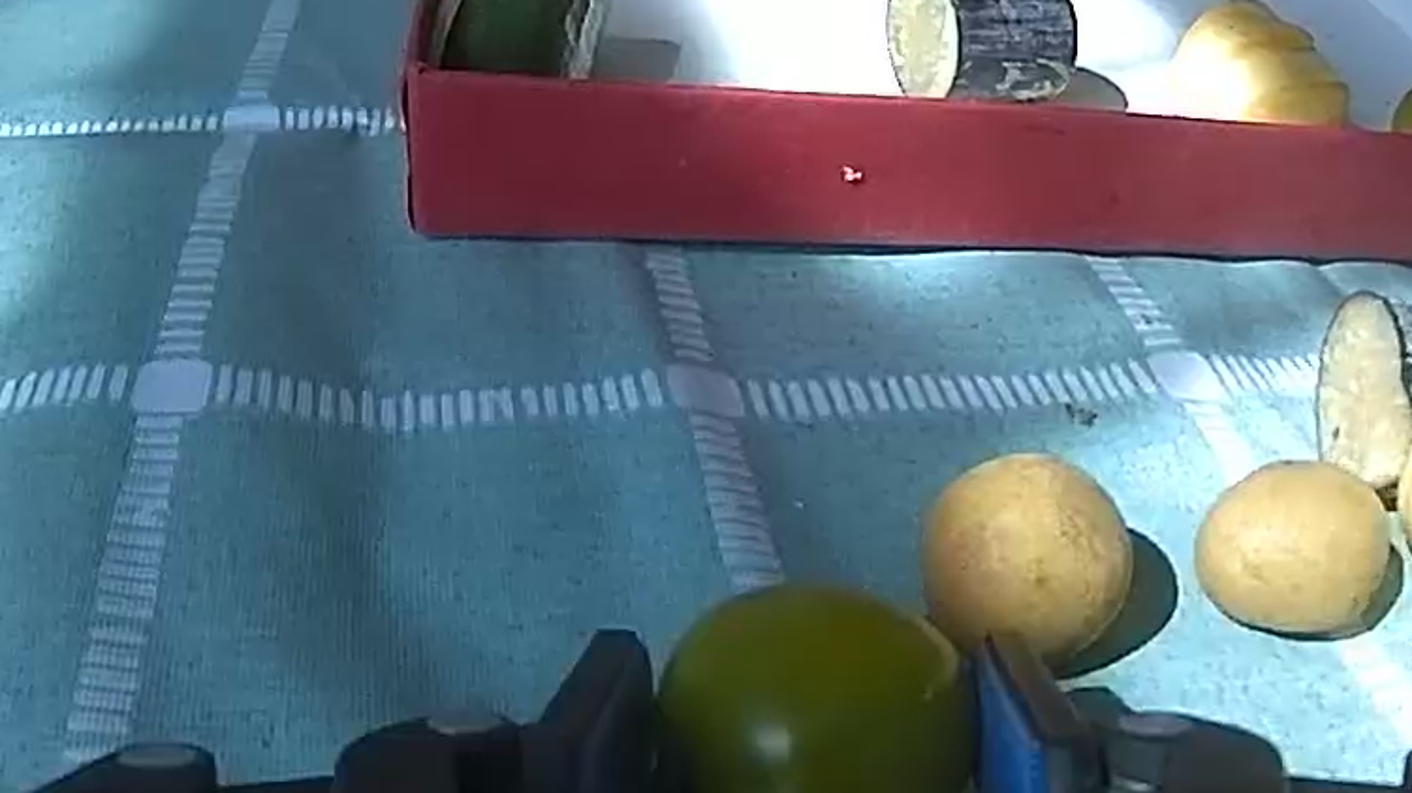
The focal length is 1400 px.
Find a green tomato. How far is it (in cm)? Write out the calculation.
Position in the image: (824, 726)
Edge pixels: (691, 773), (963, 684)
Span in pixels = √((963 - 691)² + (773 - 684)²) = 286 px
Real span ≈ 2.8 cm
Distance from the camera = focal length × real span / span in pixels = 1400 × 2.8 / 286 = 13.7 cm
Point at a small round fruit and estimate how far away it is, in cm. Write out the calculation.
Position in the image: (1023, 540)
Edge pixels: (922, 558), (1130, 558)
Span in pixels = 1130 - 922 = 208 px
Real span ≈ 2.8 cm
Distance from the camera = focal length × real span / span in pixels = 1400 × 2.8 / 208 = 18.8 cm
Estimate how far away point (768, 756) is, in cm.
13.0
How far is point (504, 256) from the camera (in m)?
0.259
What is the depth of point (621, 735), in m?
0.114
